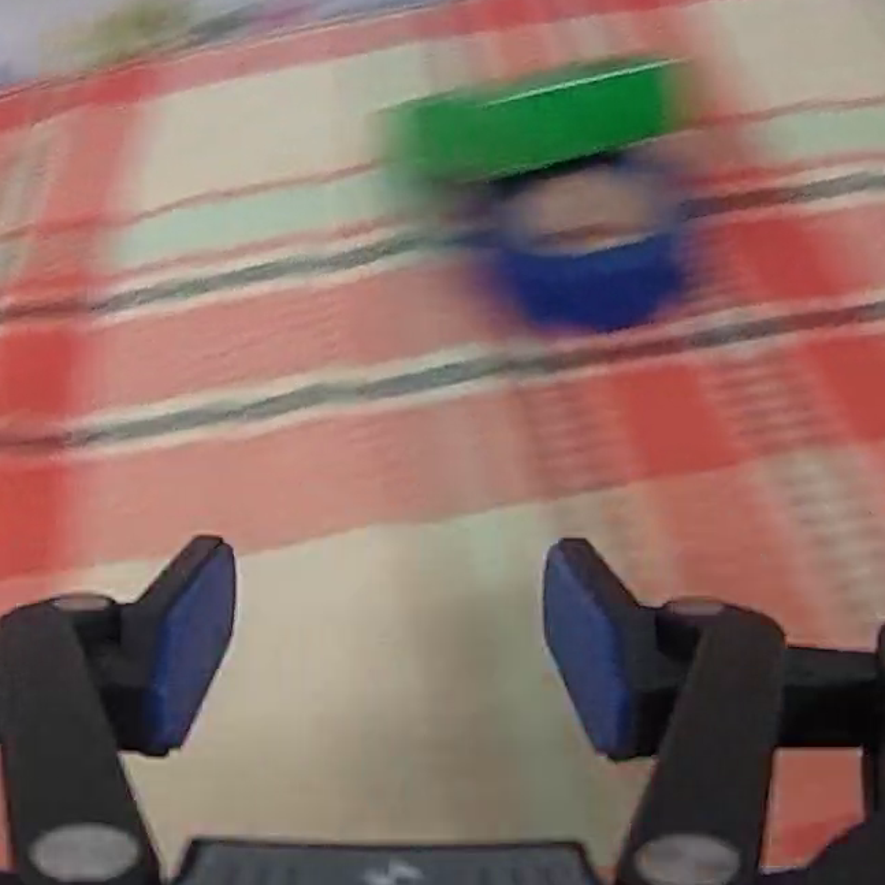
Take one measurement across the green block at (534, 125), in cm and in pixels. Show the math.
Real size ≈ 2.3 cm
Endpoints: (526, 79), (543, 171)
Size in the image = sqrt((543 - 526)^2 + (171 - 79)^2) = 94 px
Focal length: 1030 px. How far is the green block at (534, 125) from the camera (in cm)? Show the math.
Depth = focal length * real size / size in the image = 1030 * 2.3 / 94 = 25.2 cm
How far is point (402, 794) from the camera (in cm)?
15.9
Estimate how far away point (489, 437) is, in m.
0.217
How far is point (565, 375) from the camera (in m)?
0.227
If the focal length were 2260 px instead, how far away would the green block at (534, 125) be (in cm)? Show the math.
Depth = focal length * real size / size in the image = 2260 * 2.3 / 94 = 55.3 cm
